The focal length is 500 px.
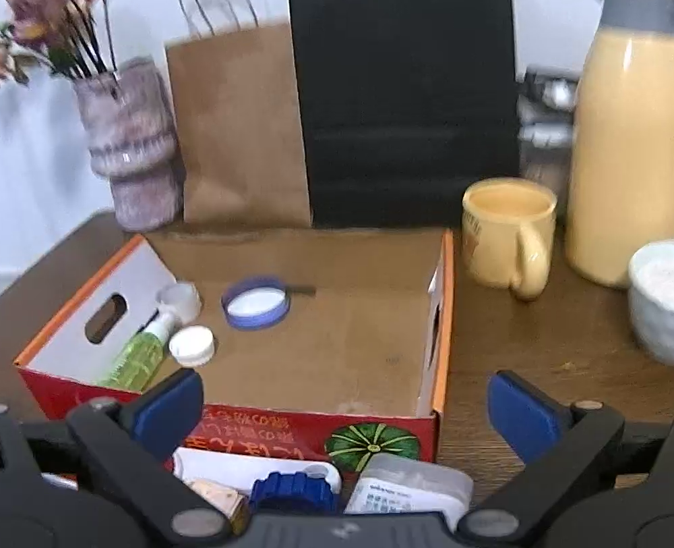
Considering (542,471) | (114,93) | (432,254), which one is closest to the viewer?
(542,471)

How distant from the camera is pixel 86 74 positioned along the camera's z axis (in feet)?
1.977

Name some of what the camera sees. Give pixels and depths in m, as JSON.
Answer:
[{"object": "blue cap", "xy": [295, 492], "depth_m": 0.257}, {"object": "green spray bottle", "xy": [135, 355], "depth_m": 0.417}, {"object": "white cap", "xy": [193, 346], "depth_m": 0.432}, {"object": "yellow jug", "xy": [637, 149], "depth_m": 0.380}, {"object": "yellow mug", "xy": [507, 237], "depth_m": 0.452}, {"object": "tape roll", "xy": [181, 300], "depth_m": 0.483}]

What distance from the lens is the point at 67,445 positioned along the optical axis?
0.256 feet

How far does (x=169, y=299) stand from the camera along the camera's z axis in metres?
0.497

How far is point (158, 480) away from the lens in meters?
0.066

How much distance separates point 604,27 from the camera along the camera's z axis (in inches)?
14.90

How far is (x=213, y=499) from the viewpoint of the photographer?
10.83 inches

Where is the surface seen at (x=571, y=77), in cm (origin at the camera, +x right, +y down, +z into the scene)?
(29.1, -24.2, 54.2)

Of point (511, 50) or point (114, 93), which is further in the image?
point (114, 93)

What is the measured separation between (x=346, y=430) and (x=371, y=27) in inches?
16.60

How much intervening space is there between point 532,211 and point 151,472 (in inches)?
19.09

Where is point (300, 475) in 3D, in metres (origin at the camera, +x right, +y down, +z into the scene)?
(-0.021, 0.113, 0.266)

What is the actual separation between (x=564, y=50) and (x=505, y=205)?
24.7 cm

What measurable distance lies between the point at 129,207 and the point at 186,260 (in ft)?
0.768

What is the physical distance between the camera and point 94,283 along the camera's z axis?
1.446 ft

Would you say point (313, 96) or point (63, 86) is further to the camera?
point (63, 86)

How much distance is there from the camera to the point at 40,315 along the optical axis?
0.541m
